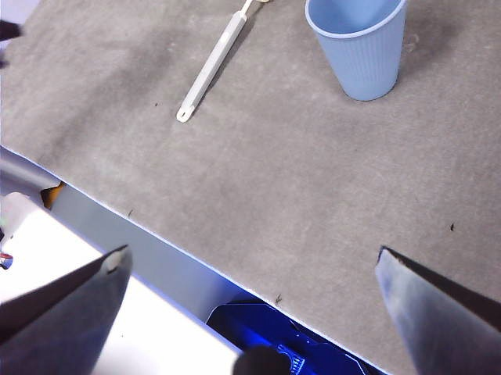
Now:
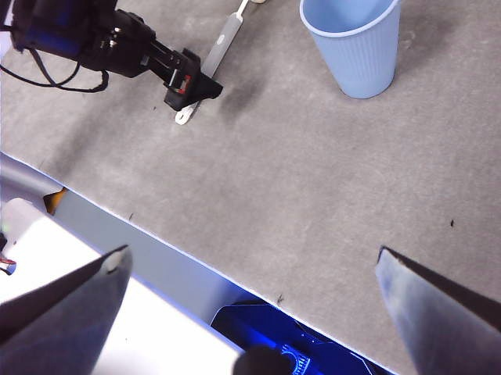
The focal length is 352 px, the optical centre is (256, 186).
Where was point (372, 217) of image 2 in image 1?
[372, 219]
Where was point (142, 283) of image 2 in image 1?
[140, 280]
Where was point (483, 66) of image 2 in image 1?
[486, 71]
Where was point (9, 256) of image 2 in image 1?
[6, 250]
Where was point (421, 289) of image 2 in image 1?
on the gripper
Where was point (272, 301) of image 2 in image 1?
[271, 301]
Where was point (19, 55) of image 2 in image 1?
[20, 48]
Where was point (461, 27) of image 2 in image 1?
[465, 32]
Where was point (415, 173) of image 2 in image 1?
[416, 177]
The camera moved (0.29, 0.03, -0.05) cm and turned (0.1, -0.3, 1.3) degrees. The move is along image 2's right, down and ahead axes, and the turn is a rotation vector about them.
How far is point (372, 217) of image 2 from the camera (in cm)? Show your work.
Match in image 1: (372, 219)
Lens distortion: small
Corrected for the turn = (372, 219) rotated by (-0.1, 0.3, -1.3) degrees = (375, 217)
Parallax in x = 375 - 372 = 3 px, too small to triangulate
Depth by eye ≈ 32.1 cm
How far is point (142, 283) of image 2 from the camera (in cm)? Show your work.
Match in image 1: (140, 280)
Lens distortion: small
Corrected for the turn = (140, 280) rotated by (-0.1, 0.3, -1.3) degrees = (144, 283)
Parallax in x = 144 - 142 = 2 px, too small to triangulate
Depth by eye ≈ 40.6 cm
